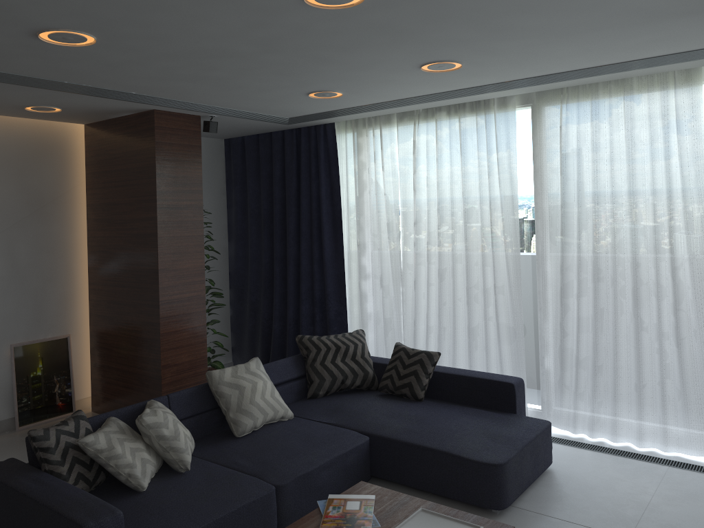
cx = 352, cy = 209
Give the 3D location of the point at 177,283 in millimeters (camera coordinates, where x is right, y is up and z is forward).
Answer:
(-1412, -595, 4899)

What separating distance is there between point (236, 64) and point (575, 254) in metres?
2.77

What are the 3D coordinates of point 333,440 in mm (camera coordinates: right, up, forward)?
(-115, -1396, 3678)

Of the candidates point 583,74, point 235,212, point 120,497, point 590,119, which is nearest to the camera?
point 120,497

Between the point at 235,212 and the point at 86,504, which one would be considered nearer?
the point at 86,504

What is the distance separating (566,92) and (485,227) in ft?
3.97

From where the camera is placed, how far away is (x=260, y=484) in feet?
10.3

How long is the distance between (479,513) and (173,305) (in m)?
2.77

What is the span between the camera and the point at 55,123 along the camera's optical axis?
5.33m

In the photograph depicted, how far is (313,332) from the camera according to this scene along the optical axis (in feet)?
19.6

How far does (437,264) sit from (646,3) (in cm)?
298

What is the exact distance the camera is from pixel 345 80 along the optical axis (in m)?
3.98

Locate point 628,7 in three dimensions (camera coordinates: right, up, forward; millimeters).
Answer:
(1226, 900, 2697)

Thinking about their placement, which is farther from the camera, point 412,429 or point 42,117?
point 42,117

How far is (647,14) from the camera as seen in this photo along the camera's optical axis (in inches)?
111

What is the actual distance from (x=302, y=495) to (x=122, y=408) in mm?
1133

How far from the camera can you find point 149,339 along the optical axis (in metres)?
4.84

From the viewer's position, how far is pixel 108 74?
3.63 m

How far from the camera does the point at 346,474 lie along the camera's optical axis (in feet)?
11.6

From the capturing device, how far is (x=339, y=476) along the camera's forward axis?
11.5 ft

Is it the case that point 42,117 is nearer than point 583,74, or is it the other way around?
point 583,74

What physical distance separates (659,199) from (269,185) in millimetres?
3680

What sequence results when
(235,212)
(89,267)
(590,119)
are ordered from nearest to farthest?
(590,119), (89,267), (235,212)
